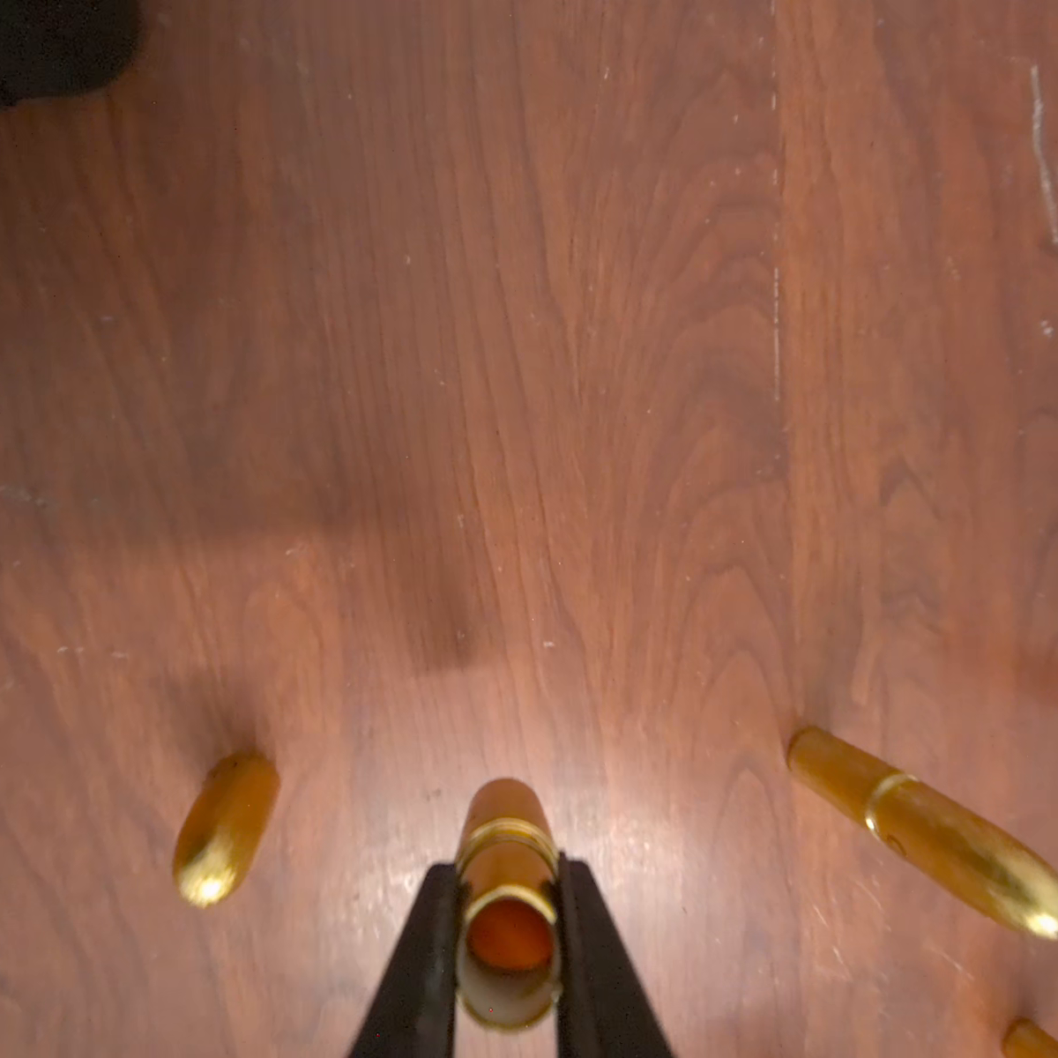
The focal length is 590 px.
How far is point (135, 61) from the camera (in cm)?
14.0
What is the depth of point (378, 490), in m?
0.161
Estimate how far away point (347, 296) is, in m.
0.155
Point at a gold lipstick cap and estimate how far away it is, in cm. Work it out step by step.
Position in the image: (944, 839)
Endpoints: (911, 864), (954, 802)
Apparent span = sqrt((954 - 911)**2 + (864 - 802)**2) = 75 px
Real span ~ 1.8 cm
Depth = focal length * real span / apparent span = 590 * 1.8 / 75 = 14.2 cm
